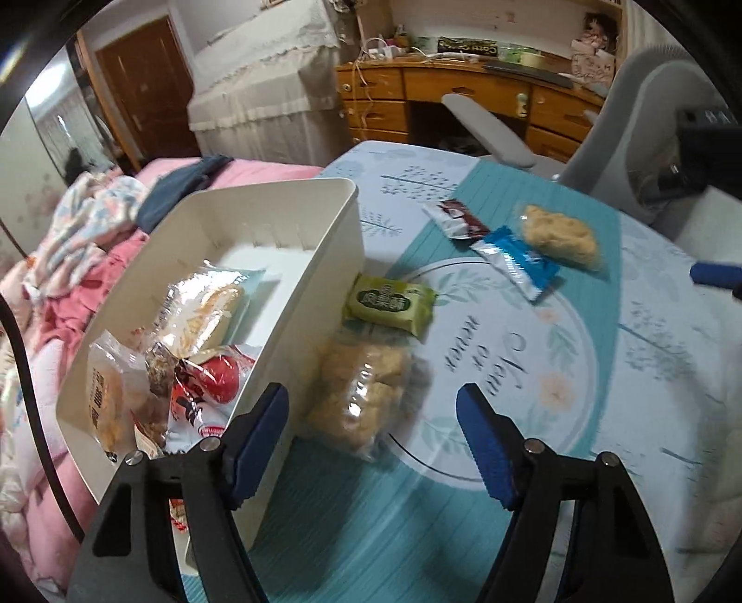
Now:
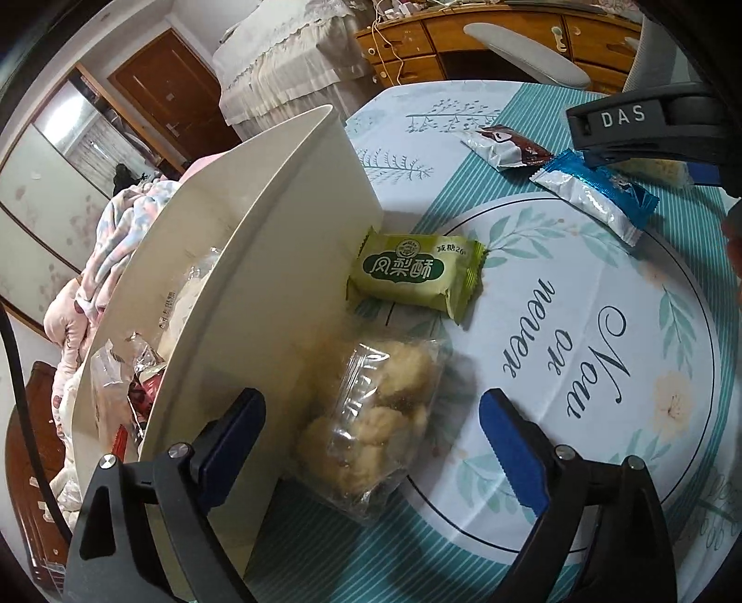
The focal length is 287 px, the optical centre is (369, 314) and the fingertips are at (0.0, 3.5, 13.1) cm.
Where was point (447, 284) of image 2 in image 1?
[412, 314]
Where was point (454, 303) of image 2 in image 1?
[416, 326]
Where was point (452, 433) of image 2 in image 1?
[416, 405]
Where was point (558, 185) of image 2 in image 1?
[489, 254]
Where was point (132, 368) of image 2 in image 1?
[143, 359]
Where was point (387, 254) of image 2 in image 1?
[373, 291]
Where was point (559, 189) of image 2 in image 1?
[490, 257]
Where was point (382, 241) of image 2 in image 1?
[369, 281]
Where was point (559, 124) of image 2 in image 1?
[500, 202]
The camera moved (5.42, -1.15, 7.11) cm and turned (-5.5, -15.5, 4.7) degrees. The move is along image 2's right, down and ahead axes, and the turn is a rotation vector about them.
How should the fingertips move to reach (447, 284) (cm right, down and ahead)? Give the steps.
Same point in image 1: (412, 314)
Lens distortion: small
Corrected for the turn = (412, 314) rotated by (5.5, 15.5, -4.7) degrees = (496, 278)
Parallax in x = 496 - 447 = 49 px
Pixels from centre = 496 - 369 = 127 px
Depth = (focal length · move right - pixels from centre · move ahead) / parallax = (287 · 5.42 - 127 · 7.11) / 49 = (1555.54 - 902.97) / 49 = 652.57 / 49 = 13.3 cm
Right of the camera ≈ 3.8 cm
Down from the camera ≈ -1.5 cm
Offset = (right, down, depth) - fingertips = (3.8, -1.5, 13.3) - (0.0, 3.5, 13.1) = (3.8, -5.0, 0.2) cm
Between the fingers? no
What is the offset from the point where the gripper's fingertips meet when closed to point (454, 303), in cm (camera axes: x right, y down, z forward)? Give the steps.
Same point in image 1: (416, 326)
Lens distortion: small
Corrected for the turn = (416, 326) rotated by (5.5, 15.5, -4.7) degrees = (501, 290)
Parallax in x = 501 - 454 = 47 px
Pixels from centre = 501 - 369 = 132 px
Depth = (focal length · move right - pixels from centre · move ahead) / parallax = (287 · 5.42 - 132 · 7.11) / 47 = (1555.54 - 938.52) / 47 = 617.02 / 47 = 13.1 cm
Right of the camera = (x - centre x) · depth / focal length = (454 - 369) · 13.1 / 287 = 3.9 cm
Down from the camera = (y - centre y) · depth / focal length = (303 - 314) · 13.1 / 287 = -0.5 cm
Offset = (right, down, depth) - fingertips = (3.9, -0.5, 13.1) - (0.0, 3.5, 13.1) = (3.9, -4.0, 0.0) cm
Between the fingers? no
